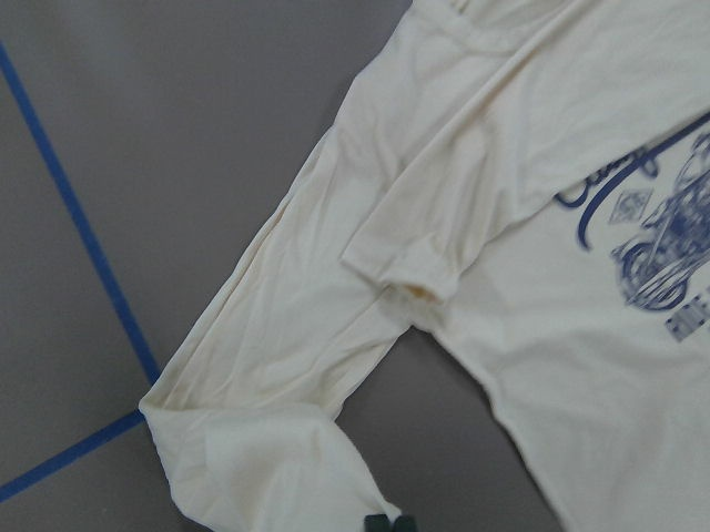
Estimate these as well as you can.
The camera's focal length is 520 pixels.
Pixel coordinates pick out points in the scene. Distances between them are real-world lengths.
How far is pixel (138,277) located from pixel (212,85)? 15cm or so.
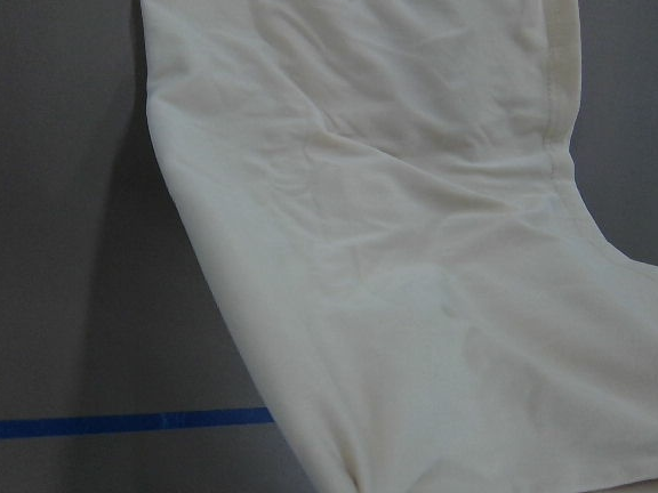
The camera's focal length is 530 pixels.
How far is pixel (19,9) located from pixel (224,103)? 11cm or so.
